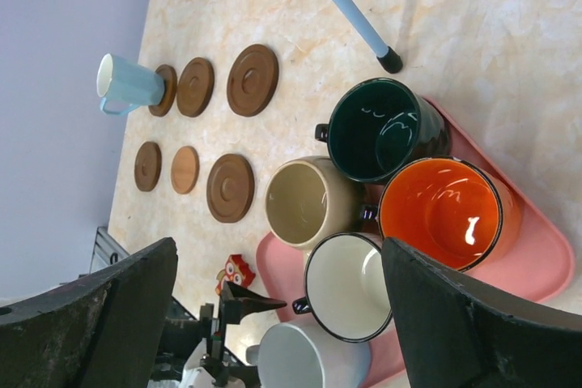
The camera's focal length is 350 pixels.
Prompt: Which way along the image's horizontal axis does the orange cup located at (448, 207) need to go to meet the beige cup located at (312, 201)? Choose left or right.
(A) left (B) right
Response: A

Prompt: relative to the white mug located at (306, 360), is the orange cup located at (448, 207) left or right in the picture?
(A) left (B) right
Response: B

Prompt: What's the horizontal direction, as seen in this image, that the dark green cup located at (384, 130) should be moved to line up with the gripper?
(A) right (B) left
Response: B

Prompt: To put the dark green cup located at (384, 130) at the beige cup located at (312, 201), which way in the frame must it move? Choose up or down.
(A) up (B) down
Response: B

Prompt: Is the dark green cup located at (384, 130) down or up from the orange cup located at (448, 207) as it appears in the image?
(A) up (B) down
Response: A

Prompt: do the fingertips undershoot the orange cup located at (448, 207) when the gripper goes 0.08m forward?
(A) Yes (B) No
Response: A

